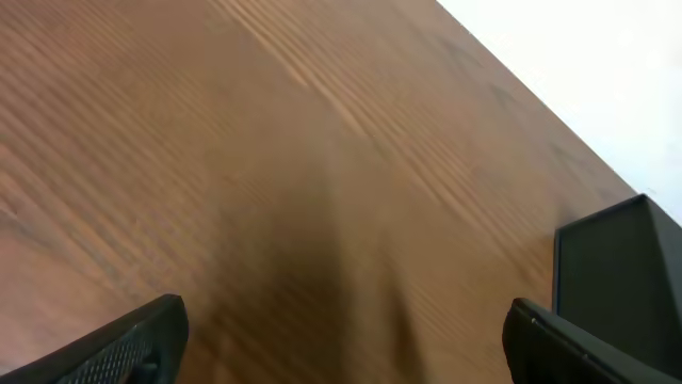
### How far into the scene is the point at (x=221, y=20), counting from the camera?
From where the picture was taken, the point at (x=221, y=20) is about 25.1 centimeters away.

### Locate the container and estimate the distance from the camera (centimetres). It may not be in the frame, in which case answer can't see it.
(x=624, y=278), 25.1 centimeters

